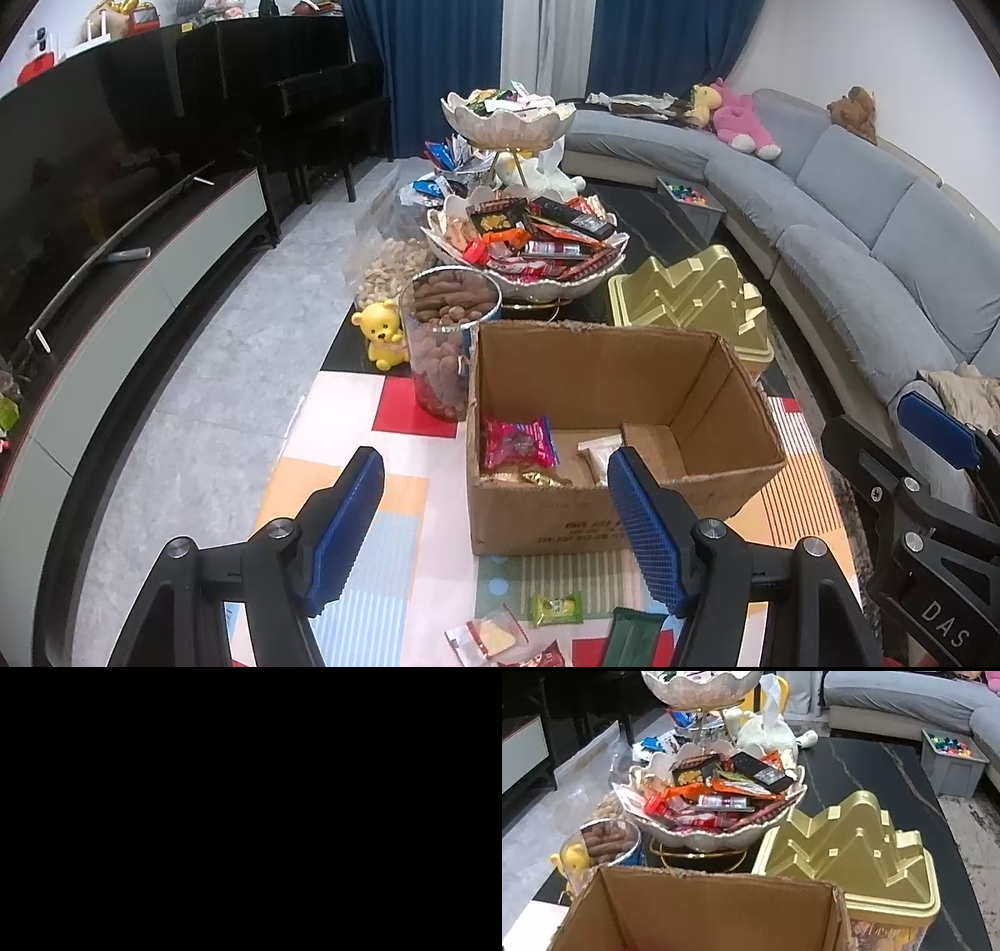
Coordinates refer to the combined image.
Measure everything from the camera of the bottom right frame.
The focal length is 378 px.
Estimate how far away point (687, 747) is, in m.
0.652
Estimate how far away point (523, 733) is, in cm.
132.4
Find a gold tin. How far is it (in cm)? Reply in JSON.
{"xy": [851, 858], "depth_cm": 37.1}
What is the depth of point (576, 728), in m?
1.837
